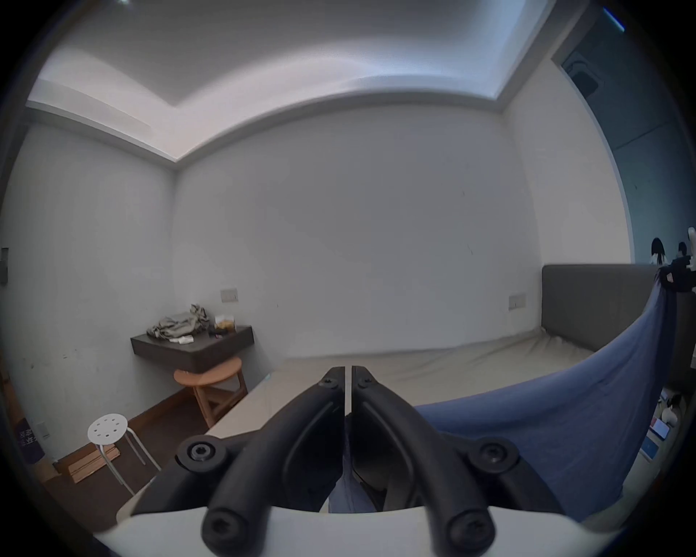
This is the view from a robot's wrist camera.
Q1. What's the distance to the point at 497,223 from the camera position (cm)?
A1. 118.3 centimeters

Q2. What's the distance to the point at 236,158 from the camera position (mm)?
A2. 1406 millimeters

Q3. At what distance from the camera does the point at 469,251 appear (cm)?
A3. 122.5 centimeters

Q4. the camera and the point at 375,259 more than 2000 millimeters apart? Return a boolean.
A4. False

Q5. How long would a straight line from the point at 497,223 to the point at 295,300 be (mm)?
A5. 1544 millimeters

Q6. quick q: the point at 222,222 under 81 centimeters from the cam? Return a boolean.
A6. False

